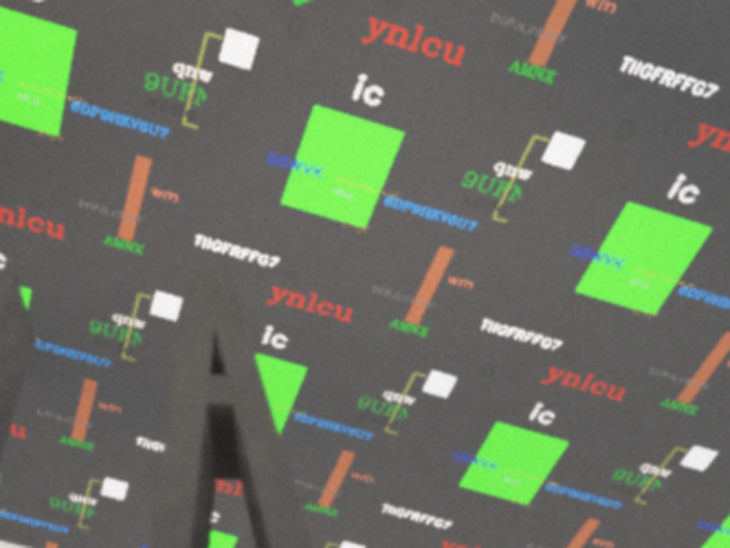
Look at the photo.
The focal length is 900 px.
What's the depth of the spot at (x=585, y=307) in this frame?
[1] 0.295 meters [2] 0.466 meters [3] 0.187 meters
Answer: [2] 0.466 meters
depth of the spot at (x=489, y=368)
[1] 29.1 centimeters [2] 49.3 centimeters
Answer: [2] 49.3 centimeters
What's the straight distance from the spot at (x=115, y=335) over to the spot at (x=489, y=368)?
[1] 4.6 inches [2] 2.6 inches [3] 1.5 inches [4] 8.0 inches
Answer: [4] 8.0 inches
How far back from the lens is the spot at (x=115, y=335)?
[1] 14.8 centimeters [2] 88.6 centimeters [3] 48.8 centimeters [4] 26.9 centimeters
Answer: [3] 48.8 centimeters
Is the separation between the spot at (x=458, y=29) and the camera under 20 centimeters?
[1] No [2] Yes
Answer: [1] No
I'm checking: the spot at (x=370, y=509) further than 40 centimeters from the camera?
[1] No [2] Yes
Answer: [2] Yes
